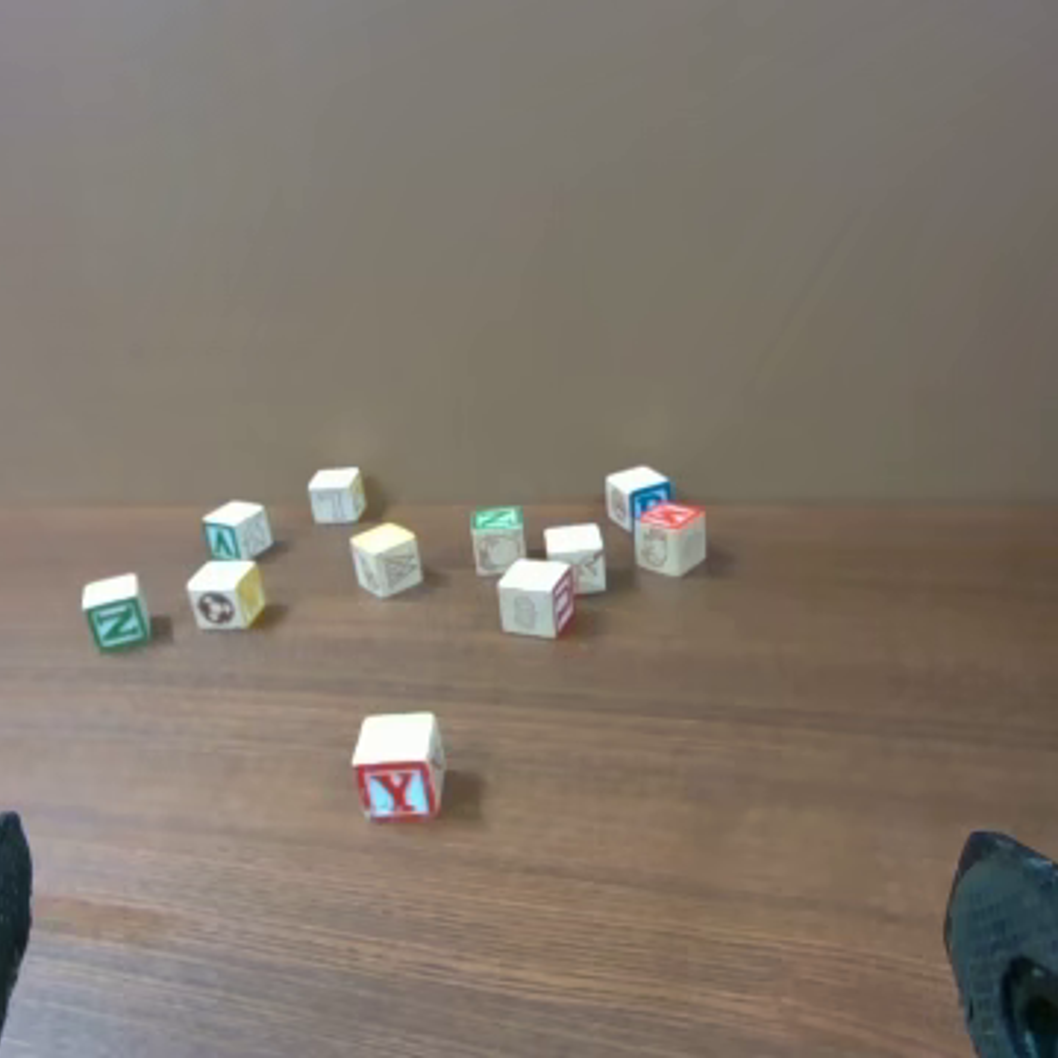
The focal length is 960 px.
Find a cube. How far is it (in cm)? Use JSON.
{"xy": [398, 762], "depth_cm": 37.5}
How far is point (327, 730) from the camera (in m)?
0.449
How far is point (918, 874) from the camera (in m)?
0.328
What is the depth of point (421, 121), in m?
0.570
